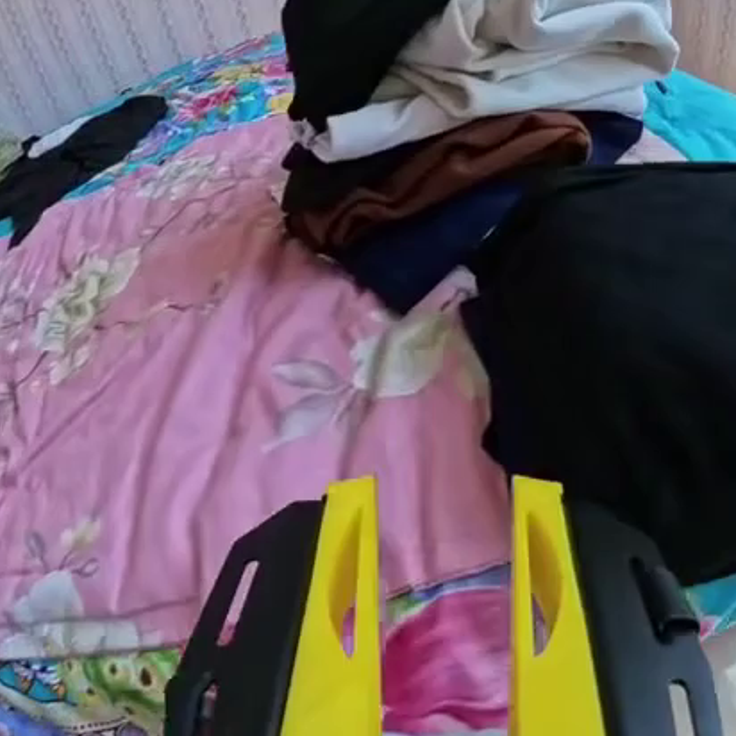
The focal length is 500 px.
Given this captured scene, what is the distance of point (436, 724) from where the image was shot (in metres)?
0.212

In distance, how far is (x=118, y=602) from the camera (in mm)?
269

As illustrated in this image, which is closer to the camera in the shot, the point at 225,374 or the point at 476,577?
the point at 476,577

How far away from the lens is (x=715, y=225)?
0.773 feet

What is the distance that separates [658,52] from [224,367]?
45.4 cm

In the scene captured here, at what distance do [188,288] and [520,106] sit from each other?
0.320 m

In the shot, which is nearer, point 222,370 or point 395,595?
point 395,595

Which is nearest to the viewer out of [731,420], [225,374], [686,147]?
[731,420]

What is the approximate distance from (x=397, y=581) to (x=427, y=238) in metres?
0.249

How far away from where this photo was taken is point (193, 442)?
0.325 metres

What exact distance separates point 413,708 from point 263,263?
1.252 ft

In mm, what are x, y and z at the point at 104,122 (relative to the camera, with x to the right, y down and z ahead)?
(-592, -566, 1008)

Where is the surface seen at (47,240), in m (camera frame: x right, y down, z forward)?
(-0.490, -0.214, 0.696)

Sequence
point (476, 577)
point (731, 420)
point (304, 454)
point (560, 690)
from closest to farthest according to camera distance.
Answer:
point (560, 690), point (731, 420), point (476, 577), point (304, 454)

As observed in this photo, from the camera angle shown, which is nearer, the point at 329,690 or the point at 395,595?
the point at 329,690

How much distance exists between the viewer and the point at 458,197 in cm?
37.6

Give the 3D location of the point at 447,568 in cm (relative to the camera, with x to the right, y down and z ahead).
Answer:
(4.0, 10.5, 24.5)

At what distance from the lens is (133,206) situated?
26.24 inches

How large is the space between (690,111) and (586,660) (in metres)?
0.797

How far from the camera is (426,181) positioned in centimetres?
36.1

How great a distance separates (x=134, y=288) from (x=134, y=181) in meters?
0.355

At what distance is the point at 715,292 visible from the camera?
21.1 centimetres

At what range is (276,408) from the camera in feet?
1.085
